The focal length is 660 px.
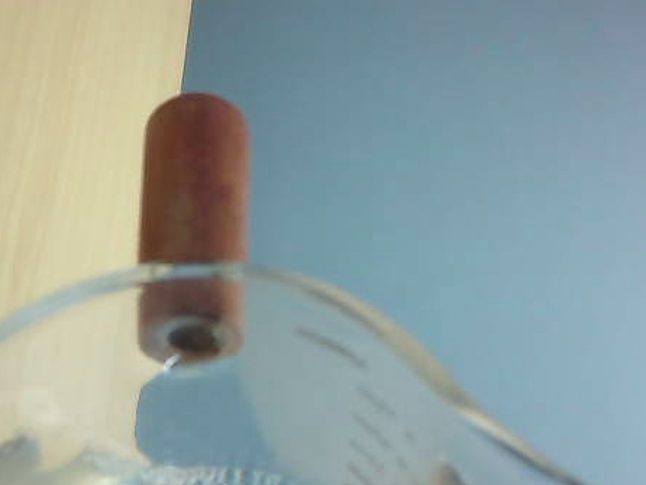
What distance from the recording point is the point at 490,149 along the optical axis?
1.784 m

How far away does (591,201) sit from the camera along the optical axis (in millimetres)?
1652

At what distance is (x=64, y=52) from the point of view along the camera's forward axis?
502 millimetres

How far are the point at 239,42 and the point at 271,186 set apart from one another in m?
0.588

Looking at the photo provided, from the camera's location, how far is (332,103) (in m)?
1.989

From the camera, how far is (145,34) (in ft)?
2.090

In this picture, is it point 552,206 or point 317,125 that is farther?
point 317,125

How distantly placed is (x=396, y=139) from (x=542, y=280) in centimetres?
56.1

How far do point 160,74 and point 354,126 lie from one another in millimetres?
1309

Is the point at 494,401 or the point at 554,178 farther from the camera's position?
the point at 554,178

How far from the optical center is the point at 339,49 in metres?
2.066

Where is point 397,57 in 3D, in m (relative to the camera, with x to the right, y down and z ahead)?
(0.226, -0.563, 1.993)

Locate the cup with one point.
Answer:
(249, 435)

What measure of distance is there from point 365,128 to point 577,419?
0.941m

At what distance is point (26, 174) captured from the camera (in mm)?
450

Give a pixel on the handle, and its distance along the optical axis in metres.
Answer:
[193,225], 0.093 metres

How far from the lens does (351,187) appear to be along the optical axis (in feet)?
6.093

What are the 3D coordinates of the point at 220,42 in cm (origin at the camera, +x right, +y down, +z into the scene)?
(-35.0, -68.5, 221.8)

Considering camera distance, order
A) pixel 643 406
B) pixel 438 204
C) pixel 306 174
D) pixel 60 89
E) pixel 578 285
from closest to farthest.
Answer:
pixel 60 89, pixel 643 406, pixel 578 285, pixel 438 204, pixel 306 174
